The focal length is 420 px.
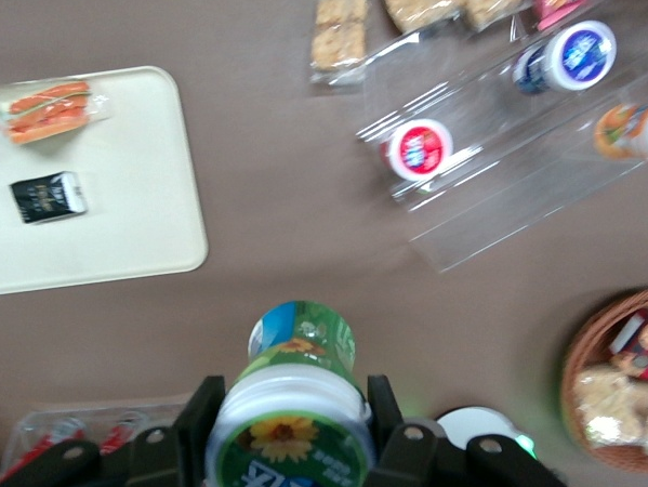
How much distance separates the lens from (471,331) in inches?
24.14

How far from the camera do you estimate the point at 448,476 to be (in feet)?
0.31

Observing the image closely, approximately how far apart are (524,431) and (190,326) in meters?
0.54

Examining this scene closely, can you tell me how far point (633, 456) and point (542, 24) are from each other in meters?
0.61

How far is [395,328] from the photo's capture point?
0.61 metres

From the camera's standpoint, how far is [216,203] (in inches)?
22.31

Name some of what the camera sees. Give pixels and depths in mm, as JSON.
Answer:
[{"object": "tray", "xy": [136, 183], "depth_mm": 557}, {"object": "green gum", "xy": [289, 423], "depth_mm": 119}]

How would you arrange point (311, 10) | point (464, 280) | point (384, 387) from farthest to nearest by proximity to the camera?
point (464, 280) > point (311, 10) > point (384, 387)

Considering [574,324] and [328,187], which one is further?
[574,324]

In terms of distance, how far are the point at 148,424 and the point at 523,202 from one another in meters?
0.62

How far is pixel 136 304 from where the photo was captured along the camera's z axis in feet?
1.95

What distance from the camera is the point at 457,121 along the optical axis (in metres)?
0.54

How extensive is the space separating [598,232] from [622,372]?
0.642 feet

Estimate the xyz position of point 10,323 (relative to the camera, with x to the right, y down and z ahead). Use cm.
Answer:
(-45.5, 11.6, 59.9)

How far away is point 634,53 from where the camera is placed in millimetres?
528

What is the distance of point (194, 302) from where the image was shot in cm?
59.6

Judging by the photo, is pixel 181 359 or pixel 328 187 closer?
pixel 328 187

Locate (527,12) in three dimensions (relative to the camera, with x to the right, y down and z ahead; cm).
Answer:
(25.1, -28.6, 51.2)
